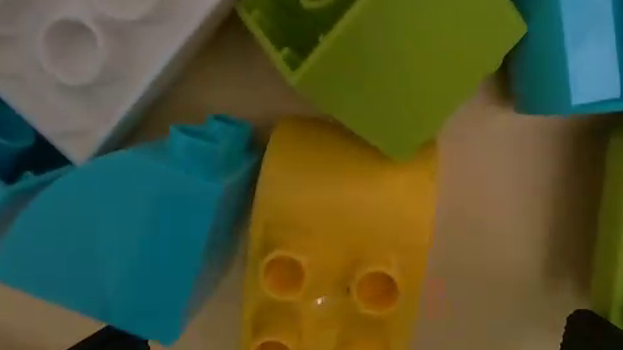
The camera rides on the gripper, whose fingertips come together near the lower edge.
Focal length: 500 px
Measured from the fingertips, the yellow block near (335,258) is 1.9 cm away.
